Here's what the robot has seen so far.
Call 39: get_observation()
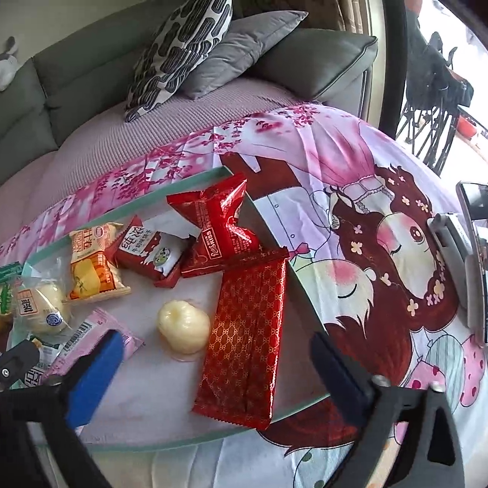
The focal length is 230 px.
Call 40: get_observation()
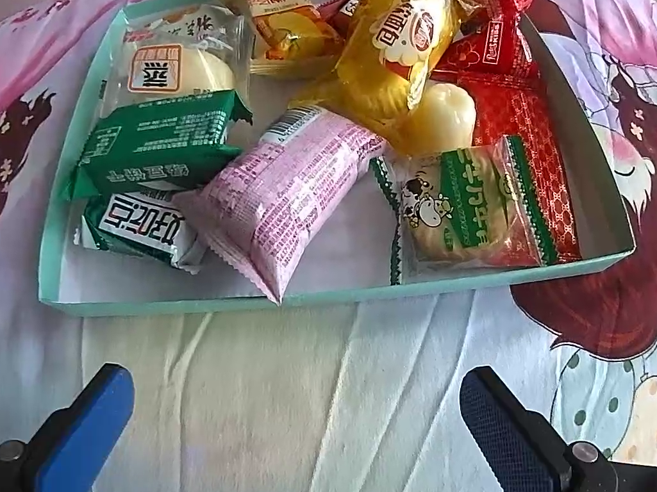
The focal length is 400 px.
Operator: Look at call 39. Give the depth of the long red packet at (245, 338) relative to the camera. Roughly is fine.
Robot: 0.14 m
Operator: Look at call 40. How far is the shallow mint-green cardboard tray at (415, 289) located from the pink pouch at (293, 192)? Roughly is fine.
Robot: 0.06 m
